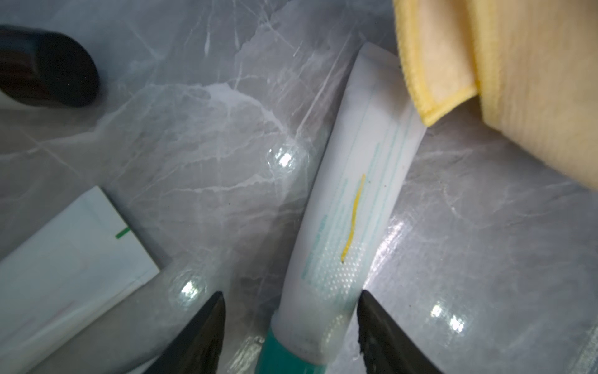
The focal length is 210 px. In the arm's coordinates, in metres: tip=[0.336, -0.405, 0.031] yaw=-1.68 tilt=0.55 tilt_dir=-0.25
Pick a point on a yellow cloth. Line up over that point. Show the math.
Yellow cloth: at (514, 51)
Where the gripper would land: (291, 290)
Gap right in the image ≈ 0.075 m
Gap up in the image ≈ 0.091 m
Image right, in the arm's axes = (cos(yaw), sin(yaw)) = (cos(-1.68), sin(-1.68)) = (-0.109, -0.994)
Image up, in the arm's axes = (-sin(yaw), cos(yaw)) = (0.994, -0.109)
Move = gap right * image right + gap up * image up = 0.075 * (-0.109, -0.994) + 0.091 * (0.994, -0.109) = (0.082, -0.084) m
Goal = tip + move = (0.336, -0.405) + (0.082, -0.084) = (0.418, -0.489) m
Length of the move = sqrt(0.082^2 + (-0.084)^2) = 0.117 m
Lined up before the move (within 0.02 m)? 0.117 >= 0.02, so no
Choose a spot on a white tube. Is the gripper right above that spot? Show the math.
White tube: at (378, 130)
Where the gripper would land: (291, 290)
Gap right in the image ≈ 0.039 m
Gap up in the image ≈ 0.073 m
Image right, in the arm's axes = (cos(yaw), sin(yaw)) = (cos(-1.68), sin(-1.68)) = (-0.109, -0.994)
Image up, in the arm's axes = (-sin(yaw), cos(yaw)) = (0.994, -0.109)
Move = gap right * image right + gap up * image up = 0.039 * (-0.109, -0.994) + 0.073 * (0.994, -0.109) = (0.068, -0.047) m
Goal = tip + move = (0.336, -0.405) + (0.068, -0.047) = (0.404, -0.452) m
Length of the move = sqrt(0.068^2 + (-0.047)^2) = 0.083 m
Lined up (within 0.02 m)? 0.083 >= 0.02, so no
